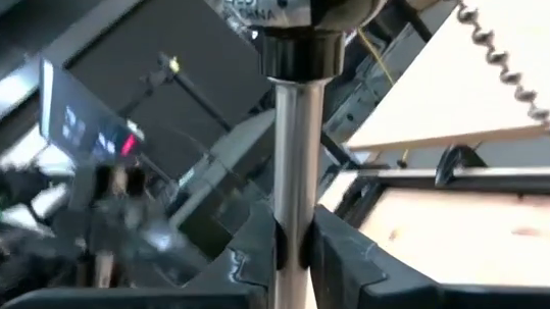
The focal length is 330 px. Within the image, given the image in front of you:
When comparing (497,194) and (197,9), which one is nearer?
(497,194)

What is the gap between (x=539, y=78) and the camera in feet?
1.836

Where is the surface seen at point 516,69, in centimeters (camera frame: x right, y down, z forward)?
(44.2, -15.5, 62.2)

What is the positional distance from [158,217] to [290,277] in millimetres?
168

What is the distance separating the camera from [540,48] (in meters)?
0.617

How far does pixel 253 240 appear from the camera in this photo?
0.077m

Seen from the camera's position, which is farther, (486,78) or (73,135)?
(73,135)

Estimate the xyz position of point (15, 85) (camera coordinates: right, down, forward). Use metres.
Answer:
(-1.811, -0.485, 2.226)

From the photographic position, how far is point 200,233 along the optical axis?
2.689 feet

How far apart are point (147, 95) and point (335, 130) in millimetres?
2438

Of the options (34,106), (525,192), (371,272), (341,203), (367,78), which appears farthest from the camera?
(367,78)

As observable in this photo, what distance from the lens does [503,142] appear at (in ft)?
1.731

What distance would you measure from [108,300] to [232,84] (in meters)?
2.785

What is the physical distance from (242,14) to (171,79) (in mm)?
1197

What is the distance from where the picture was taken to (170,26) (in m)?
2.565

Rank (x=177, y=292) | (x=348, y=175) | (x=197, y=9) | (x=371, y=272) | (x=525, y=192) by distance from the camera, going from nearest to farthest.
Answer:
(x=177, y=292) → (x=371, y=272) → (x=525, y=192) → (x=348, y=175) → (x=197, y=9)

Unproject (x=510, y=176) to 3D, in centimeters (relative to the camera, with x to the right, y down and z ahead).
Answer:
(28.1, 2.7, 40.2)

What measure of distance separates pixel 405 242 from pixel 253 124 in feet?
2.116

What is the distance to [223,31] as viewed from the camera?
2.708 m

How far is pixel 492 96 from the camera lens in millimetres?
617

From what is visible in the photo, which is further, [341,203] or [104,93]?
[104,93]

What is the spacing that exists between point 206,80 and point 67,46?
3.327ft

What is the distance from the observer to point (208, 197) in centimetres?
82.0
